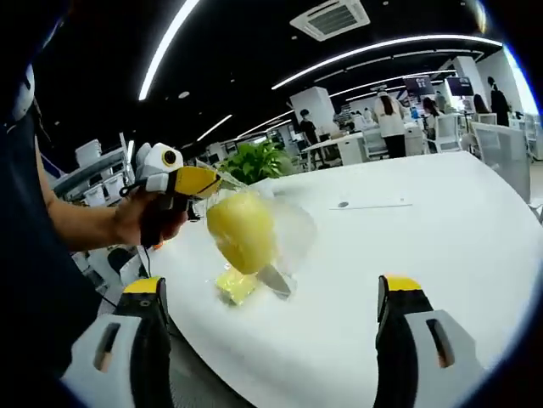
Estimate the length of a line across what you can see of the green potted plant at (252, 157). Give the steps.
True size ~ 18.0 cm
Opposite edges: (249, 144), (258, 180)
Size in the image = sqrt((258 - 249)**2 + (180 - 144)**2) = 37 px
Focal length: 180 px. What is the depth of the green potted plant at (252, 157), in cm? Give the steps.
Depth = focal length * true size / size in the image = 180 * 18.0 / 37 = 87.6 cm
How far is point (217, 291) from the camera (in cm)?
38.5
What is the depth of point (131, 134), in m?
3.076
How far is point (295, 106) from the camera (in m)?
4.993
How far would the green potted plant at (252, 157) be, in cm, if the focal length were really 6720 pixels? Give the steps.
Depth = focal length * true size / size in the image = 6720 * 18.0 / 37 = 3269.2 cm
